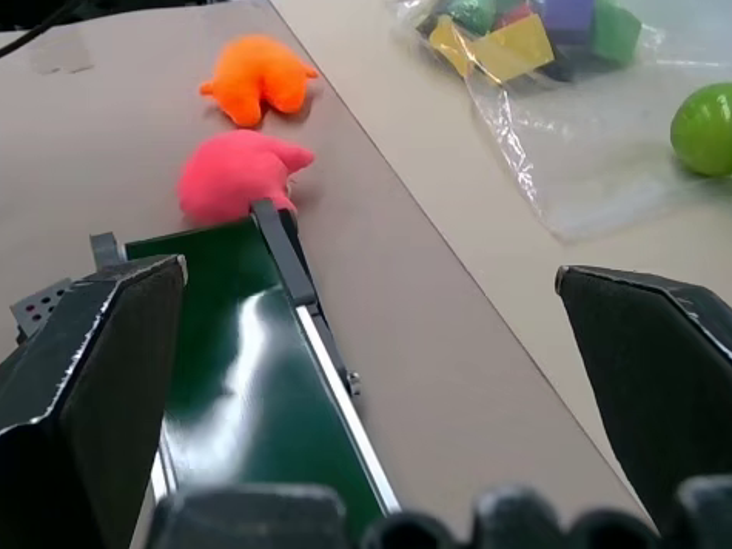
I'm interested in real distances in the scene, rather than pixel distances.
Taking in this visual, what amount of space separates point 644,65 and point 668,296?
0.64 metres

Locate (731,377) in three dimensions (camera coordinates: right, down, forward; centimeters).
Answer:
(3.8, 1.1, 6.6)

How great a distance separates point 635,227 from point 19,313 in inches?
17.09

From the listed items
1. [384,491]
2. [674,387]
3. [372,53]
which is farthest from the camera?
[372,53]

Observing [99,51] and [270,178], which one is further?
[99,51]

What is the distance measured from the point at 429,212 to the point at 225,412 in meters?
0.25

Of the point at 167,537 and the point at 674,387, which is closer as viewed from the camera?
the point at 167,537

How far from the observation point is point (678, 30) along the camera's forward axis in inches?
23.52

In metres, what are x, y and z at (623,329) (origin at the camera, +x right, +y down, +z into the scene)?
(0.035, 0.007, 0.086)

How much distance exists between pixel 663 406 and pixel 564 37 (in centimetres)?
59.2

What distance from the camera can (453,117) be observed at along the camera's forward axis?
1.844 ft

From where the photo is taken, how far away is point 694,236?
0.47 meters

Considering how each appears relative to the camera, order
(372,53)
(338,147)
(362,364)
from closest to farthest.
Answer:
(362,364), (338,147), (372,53)

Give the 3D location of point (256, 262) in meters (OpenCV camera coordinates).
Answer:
(-0.065, -0.007, 0.358)

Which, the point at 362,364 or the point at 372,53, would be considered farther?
the point at 372,53

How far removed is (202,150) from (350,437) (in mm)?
266

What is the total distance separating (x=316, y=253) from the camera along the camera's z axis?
0.44 metres

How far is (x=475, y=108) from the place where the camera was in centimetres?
57.5

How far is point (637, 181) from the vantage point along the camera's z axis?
50.9 centimetres

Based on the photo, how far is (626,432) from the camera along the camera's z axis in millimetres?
87

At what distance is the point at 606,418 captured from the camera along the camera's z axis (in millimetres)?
93

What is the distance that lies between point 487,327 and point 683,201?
221 mm

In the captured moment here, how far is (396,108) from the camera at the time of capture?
57.6 centimetres
